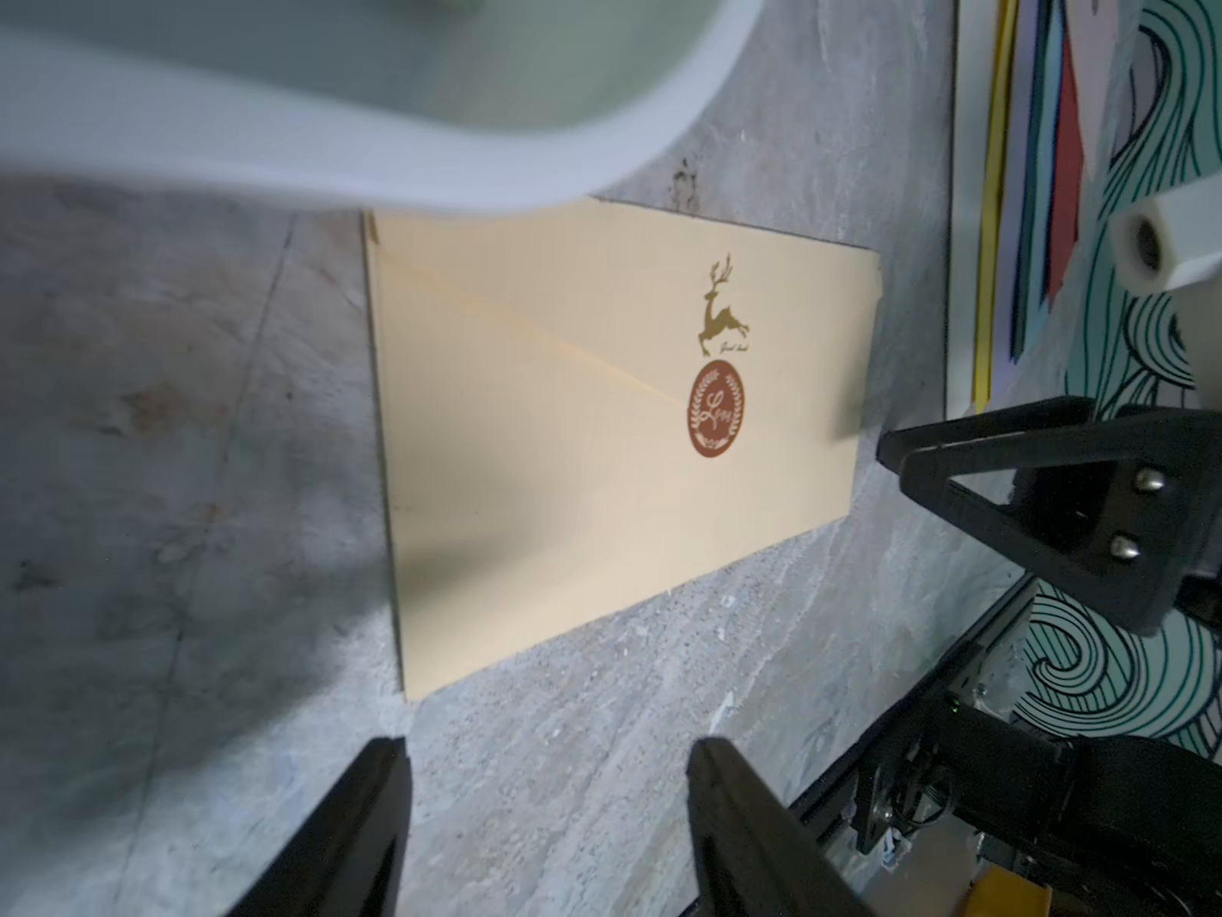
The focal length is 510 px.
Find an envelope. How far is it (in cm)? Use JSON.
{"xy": [621, 361], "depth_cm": 14.5}
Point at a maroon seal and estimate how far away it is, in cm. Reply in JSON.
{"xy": [718, 396], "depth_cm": 17.3}
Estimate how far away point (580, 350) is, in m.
0.136
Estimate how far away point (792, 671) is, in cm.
24.3
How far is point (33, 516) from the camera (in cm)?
8.0
